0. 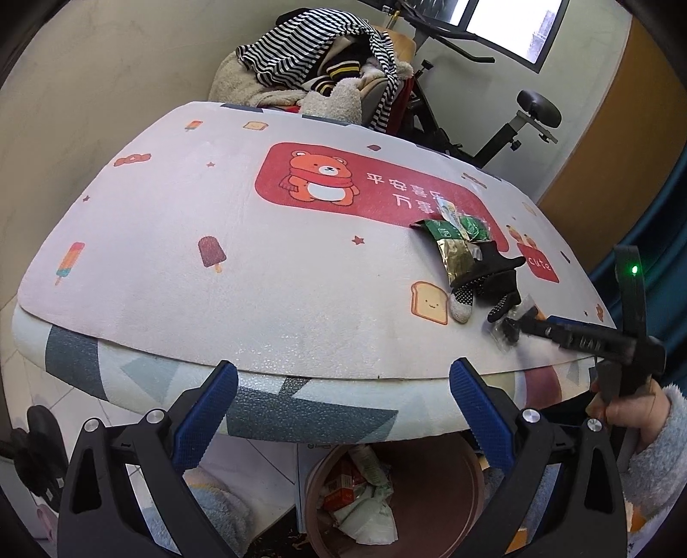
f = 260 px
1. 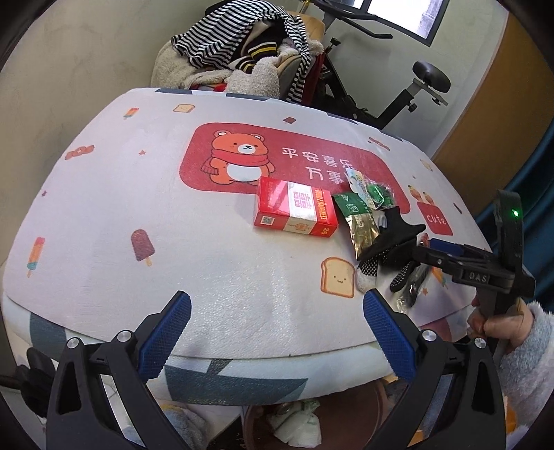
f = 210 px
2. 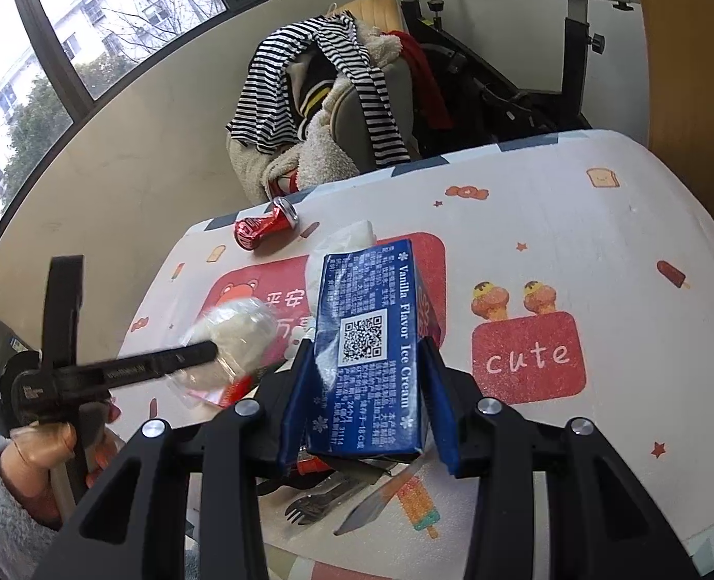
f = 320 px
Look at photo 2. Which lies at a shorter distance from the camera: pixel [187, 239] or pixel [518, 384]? pixel [518, 384]
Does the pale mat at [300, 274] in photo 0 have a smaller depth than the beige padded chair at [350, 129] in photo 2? yes
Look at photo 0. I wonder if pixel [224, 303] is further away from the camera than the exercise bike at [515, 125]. no
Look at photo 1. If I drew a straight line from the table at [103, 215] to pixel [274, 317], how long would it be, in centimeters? 21.7
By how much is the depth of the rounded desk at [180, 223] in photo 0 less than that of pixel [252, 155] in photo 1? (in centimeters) 8.1
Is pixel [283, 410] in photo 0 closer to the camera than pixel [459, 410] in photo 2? no
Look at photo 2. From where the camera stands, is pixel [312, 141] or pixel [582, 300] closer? pixel [582, 300]
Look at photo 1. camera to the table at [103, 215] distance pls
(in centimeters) 18.5
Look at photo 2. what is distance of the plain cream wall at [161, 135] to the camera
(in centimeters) 88.0
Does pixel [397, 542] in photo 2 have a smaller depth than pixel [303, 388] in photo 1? no
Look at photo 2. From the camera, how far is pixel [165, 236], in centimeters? 106.8
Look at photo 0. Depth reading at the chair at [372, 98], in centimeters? 59.8
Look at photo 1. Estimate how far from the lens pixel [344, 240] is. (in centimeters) 24.5
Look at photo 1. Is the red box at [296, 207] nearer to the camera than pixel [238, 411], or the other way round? pixel [238, 411]
